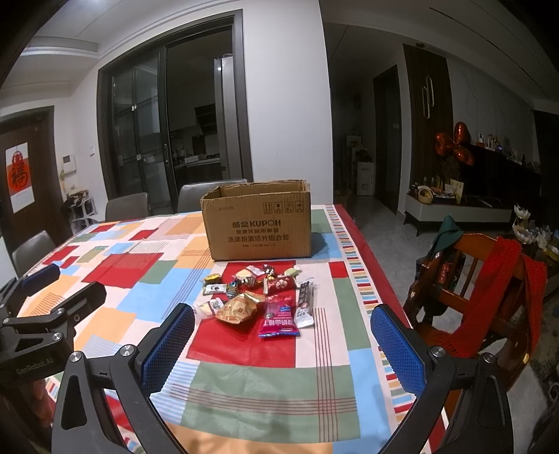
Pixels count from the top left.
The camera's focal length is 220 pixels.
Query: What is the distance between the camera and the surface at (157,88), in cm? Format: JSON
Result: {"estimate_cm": 126.8}
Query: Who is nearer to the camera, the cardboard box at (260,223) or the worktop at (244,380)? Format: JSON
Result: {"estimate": "worktop"}
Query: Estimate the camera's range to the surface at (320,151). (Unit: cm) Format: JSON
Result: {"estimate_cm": 144.2}
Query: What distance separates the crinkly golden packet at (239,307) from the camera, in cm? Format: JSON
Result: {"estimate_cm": 30.9}
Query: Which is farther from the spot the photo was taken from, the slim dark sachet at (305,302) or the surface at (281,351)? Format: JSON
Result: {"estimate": "slim dark sachet at (305,302)"}
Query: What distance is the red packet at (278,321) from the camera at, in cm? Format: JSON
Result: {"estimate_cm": 29.8}
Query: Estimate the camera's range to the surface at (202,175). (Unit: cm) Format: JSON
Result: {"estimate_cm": 345.0}
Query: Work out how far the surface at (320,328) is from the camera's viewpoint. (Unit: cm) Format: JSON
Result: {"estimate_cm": 30.2}
